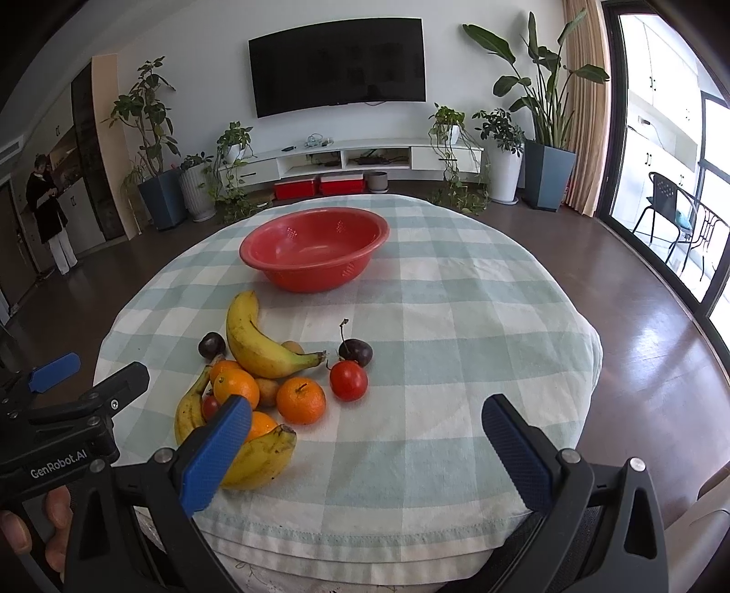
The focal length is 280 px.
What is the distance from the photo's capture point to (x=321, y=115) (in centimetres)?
180.7

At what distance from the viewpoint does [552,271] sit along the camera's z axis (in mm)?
1226

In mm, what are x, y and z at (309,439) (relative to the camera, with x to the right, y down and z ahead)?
(-43, 94, 195)

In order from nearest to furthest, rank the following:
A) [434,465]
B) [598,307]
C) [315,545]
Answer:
[315,545], [434,465], [598,307]

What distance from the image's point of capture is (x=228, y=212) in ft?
6.45

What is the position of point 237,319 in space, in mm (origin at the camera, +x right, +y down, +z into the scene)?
(-120, 3, 241)

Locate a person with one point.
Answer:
[50, 219]

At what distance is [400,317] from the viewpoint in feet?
0.95

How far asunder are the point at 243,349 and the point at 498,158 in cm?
212.5

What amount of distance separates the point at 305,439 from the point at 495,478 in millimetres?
143

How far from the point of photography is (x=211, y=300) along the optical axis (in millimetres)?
340

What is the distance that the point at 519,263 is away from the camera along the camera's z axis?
0.36 meters

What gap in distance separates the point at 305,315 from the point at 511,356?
0.22 meters

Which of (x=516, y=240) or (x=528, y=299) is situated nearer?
(x=528, y=299)

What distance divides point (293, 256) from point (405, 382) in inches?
10.24

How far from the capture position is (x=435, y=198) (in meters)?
1.85

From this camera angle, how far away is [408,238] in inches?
16.71
